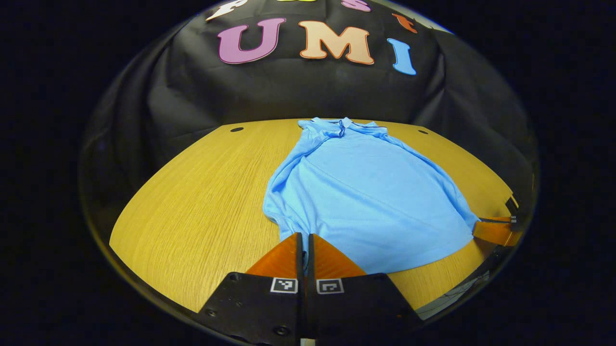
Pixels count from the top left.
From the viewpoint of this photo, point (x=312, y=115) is 637 millimeters away.
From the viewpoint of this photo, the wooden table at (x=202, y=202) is 194 millimeters away.
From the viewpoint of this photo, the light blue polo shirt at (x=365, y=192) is 215 millimeters away.
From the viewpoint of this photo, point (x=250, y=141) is 408 millimeters away.
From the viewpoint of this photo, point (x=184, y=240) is 131 millimeters away.
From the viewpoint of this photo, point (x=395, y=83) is 527 millimeters away.
